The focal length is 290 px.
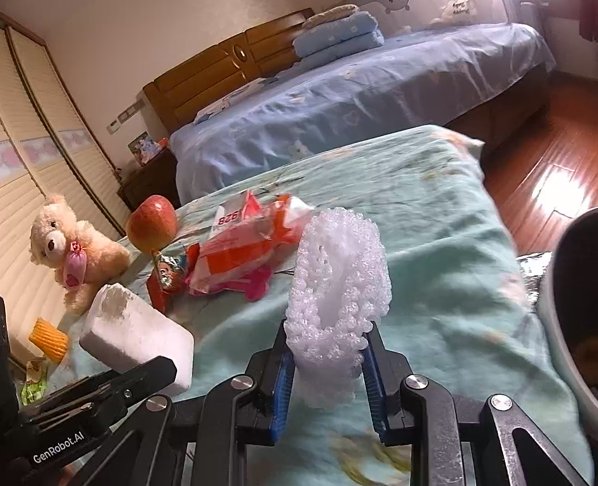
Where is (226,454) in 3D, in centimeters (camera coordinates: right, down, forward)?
(-1.8, 4.7, 5.0)

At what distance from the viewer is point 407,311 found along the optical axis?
6.41 inches

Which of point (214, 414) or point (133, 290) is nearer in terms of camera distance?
point (214, 414)

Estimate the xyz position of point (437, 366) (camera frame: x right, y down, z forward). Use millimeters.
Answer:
(71, 64, 127)

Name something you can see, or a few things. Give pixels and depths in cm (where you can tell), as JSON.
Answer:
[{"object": "white foam net sleeve", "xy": [337, 288]}, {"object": "floral teal bedspread", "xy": [435, 223], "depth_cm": 20.1}]

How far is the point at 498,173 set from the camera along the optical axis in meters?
0.888

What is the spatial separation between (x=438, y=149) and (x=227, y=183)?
389 mm

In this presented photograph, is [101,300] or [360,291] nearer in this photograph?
[360,291]

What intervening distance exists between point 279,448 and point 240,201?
264 millimetres

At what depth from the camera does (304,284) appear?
0.346 feet

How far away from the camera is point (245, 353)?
195 mm

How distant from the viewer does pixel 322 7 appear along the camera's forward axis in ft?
7.324

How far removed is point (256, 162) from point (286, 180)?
0.192 meters

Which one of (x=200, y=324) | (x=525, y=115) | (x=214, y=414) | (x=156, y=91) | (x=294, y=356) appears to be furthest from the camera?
(x=156, y=91)

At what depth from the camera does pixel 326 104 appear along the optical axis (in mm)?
579

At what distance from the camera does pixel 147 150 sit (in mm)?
2020

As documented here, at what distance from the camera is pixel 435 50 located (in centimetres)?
65.5

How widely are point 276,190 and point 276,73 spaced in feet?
8.069
